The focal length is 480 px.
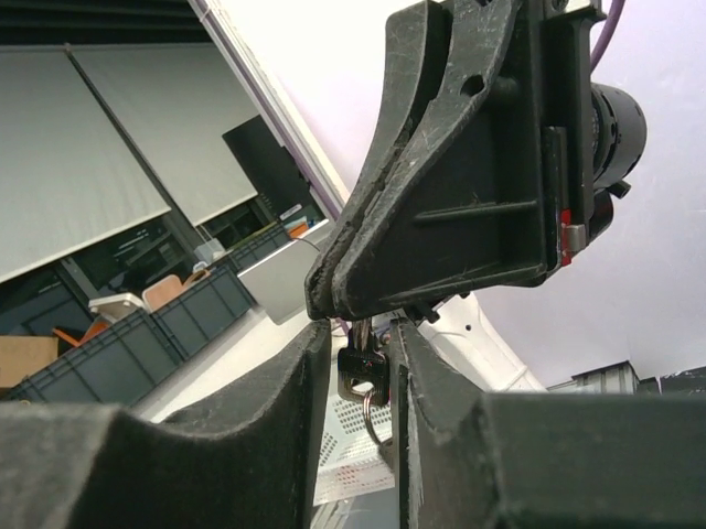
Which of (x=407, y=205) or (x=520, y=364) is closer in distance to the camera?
(x=407, y=205)

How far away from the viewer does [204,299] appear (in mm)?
2531

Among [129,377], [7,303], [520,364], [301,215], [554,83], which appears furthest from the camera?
[7,303]

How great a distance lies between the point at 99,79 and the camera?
3.296 m

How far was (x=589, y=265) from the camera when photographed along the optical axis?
713 mm

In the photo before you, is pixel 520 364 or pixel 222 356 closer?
pixel 520 364

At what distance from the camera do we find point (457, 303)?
0.514m

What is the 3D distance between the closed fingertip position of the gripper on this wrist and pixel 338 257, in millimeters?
24

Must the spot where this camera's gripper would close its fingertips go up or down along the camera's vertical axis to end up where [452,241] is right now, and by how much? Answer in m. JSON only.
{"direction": "up", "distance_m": 0.026}

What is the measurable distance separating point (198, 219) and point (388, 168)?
3.448 metres

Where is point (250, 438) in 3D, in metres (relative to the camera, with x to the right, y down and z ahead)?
(-0.014, 0.024, 0.067)

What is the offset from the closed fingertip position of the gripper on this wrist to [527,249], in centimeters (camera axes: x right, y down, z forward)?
(5.9, -2.4, 1.3)

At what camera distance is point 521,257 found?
16.4 cm

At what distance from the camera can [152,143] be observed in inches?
133.53

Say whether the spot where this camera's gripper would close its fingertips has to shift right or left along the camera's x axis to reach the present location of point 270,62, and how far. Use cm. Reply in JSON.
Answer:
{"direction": "left", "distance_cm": 13.3}

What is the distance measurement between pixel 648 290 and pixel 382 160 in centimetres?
69.1

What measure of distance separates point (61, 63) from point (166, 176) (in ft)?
3.018

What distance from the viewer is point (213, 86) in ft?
12.944

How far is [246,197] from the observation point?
3.768m

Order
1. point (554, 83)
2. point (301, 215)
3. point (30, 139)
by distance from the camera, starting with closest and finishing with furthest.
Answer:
point (554, 83) → point (301, 215) → point (30, 139)

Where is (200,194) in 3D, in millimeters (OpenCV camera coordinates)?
(-1087, -500, 3497)

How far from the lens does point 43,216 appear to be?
2.757 m

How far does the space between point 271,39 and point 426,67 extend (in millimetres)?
681

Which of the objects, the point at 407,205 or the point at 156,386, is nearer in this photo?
the point at 407,205

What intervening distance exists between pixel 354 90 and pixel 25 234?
2608mm

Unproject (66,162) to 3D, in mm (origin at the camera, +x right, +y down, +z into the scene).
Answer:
(-1704, -609, 2949)

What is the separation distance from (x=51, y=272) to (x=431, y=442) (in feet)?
10.309
